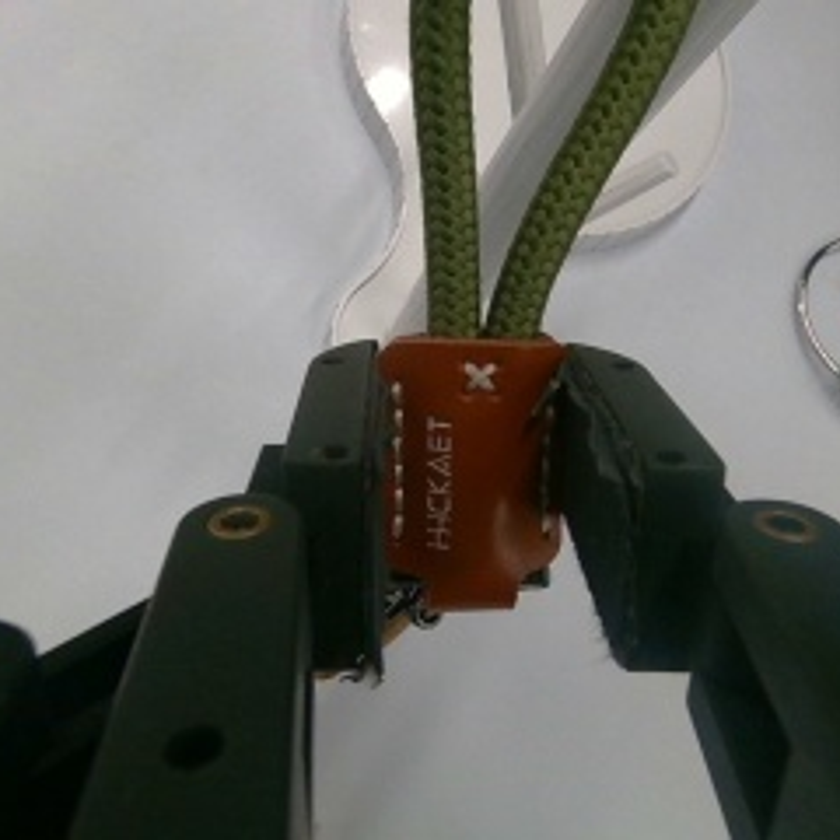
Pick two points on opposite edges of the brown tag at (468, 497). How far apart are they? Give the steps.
Real size: about 3.5 cm
Edge pixels: (466, 607), (471, 341)
Apparent size = sqrt((471 - 466)^2 + (607 - 341)^2) = 266 px
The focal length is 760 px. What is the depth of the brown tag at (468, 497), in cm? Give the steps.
Depth = focal length * real size / apparent size = 760 * 3.5 / 266 = 10.0 cm
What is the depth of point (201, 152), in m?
0.275
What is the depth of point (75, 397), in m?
0.247
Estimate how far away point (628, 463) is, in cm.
8.1
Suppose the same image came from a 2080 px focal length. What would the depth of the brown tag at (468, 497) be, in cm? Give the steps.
Depth = focal length * real size / apparent size = 2080 * 3.5 / 266 = 27.4 cm
